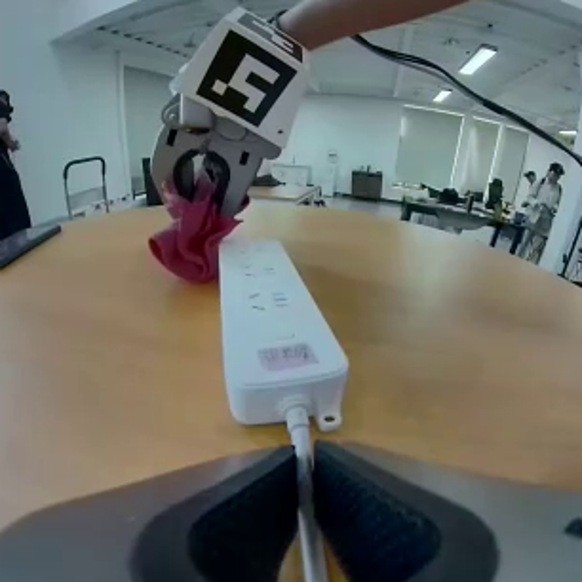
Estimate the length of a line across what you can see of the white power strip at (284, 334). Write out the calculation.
Physical size ≈ 5.9 cm
Edges: (221, 334), (333, 334)
Size in pixels = 333 - 221 = 112 px
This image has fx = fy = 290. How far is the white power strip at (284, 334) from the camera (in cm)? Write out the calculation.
Distance = focal length · physical size / size in pixels = 290 · 5.9 / 112 = 15.3 cm
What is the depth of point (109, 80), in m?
2.452
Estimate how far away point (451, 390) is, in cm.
16.3
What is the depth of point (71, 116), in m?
2.201
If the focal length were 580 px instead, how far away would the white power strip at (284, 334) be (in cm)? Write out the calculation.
Distance = focal length · physical size / size in pixels = 580 · 5.9 / 112 = 30.6 cm
